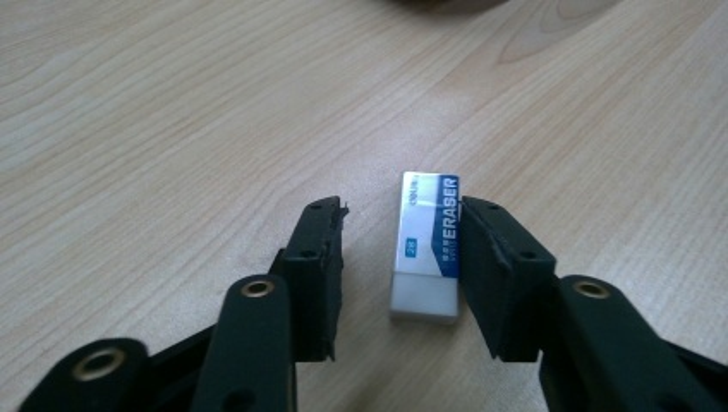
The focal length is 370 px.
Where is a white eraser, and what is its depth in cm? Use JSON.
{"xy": [423, 299], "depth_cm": 9.1}
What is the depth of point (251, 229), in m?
0.118
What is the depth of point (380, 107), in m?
0.143
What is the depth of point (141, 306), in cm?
10.5
